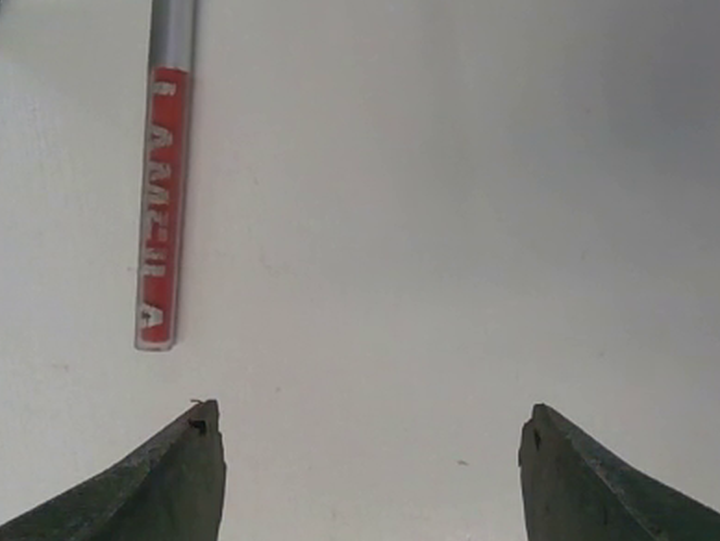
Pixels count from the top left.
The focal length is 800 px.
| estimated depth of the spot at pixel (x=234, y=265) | 26.6 centimetres. |
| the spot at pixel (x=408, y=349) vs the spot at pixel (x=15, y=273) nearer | The spot at pixel (x=408, y=349). |
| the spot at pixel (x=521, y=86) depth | 21.6 centimetres. |
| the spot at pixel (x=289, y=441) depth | 25.5 centimetres. |
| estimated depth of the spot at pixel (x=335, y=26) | 24.5 centimetres. |
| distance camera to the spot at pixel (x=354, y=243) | 24.3 centimetres. |
